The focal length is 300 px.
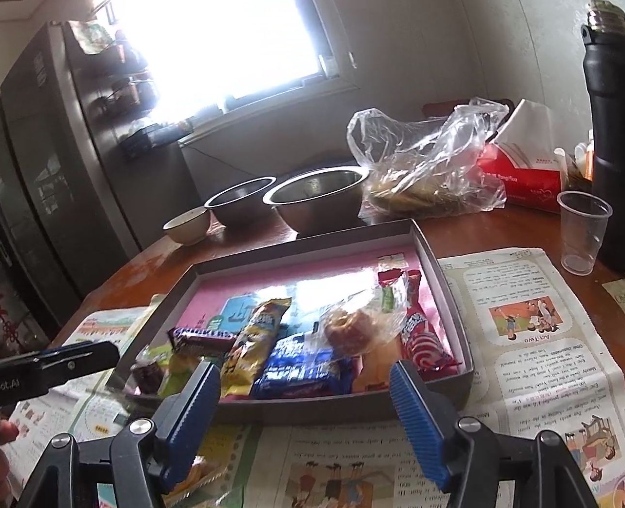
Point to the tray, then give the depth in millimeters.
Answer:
(311, 409), 166 millimeters

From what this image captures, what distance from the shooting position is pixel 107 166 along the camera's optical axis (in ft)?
2.841

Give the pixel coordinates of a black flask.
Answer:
(623,141)

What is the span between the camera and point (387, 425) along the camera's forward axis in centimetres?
16.8

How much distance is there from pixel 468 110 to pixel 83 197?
113.8 cm

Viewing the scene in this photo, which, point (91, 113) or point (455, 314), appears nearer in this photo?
point (455, 314)

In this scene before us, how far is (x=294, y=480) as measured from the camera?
14.8cm

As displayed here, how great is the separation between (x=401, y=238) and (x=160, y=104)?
1253mm

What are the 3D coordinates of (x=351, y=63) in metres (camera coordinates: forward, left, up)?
(1.142, -0.174, 0.859)

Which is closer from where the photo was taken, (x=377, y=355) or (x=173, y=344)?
(x=377, y=355)

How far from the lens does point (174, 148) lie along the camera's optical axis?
4.221ft

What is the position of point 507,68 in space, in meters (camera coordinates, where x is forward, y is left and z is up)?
(0.845, -0.777, 0.776)

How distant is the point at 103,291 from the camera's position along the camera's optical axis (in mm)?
553

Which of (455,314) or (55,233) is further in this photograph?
(55,233)

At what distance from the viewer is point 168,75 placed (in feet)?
4.068

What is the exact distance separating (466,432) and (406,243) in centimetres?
29.4

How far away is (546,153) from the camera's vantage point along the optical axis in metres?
0.324

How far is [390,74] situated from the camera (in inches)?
45.11

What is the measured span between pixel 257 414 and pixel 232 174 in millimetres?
1402
